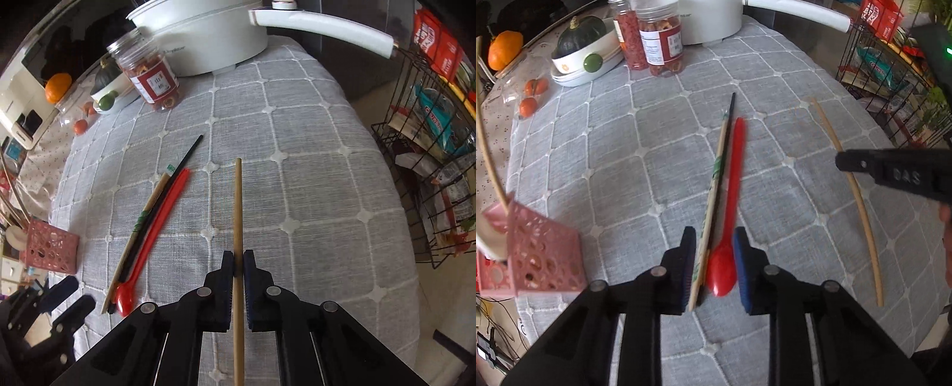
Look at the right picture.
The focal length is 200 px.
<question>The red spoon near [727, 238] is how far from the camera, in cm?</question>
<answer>17.0</answer>
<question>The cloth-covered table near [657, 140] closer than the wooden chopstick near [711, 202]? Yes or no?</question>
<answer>No.</answer>
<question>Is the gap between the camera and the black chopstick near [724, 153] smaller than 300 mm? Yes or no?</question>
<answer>Yes.</answer>
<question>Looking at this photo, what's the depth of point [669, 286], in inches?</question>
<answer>3.0</answer>
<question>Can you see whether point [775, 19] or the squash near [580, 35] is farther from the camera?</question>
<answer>point [775, 19]</answer>
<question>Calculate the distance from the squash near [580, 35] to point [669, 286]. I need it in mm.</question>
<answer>374</answer>
